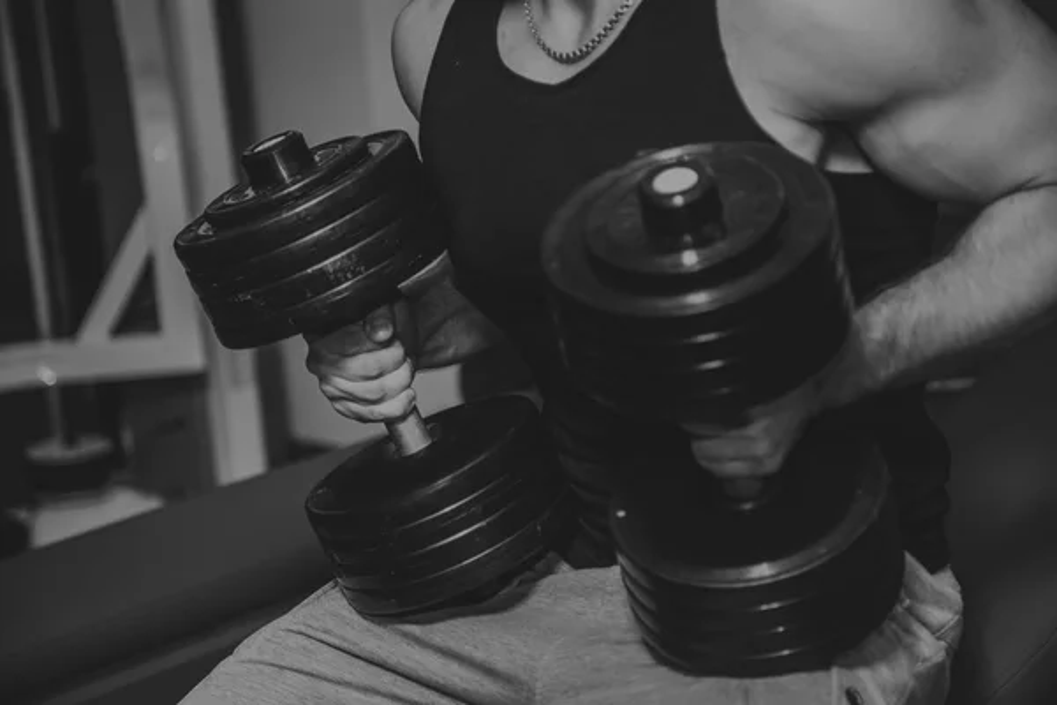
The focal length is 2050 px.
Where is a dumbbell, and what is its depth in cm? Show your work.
Pixel: (716, 355)
Endpoints: (673, 148), (784, 672)
Apparent size = √((784 - 673)² + (672 - 148)²) = 536 px
Physical size ≈ 38.8 cm
Depth = focal length × physical size / apparent size = 2050 × 38.8 / 536 = 148.4 cm
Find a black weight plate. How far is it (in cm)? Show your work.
Pixel: (624, 182)
Endpoints: (543, 256), (832, 200)
Apparent size = √((832 - 543)² + (256 - 200)²) = 294 px
Physical size ≈ 21.1 cm
Depth = focal length × physical size / apparent size = 2050 × 21.1 / 294 = 147.1 cm
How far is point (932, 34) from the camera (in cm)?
155.1
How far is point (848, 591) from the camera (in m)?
1.514
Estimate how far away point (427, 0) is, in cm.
200.9
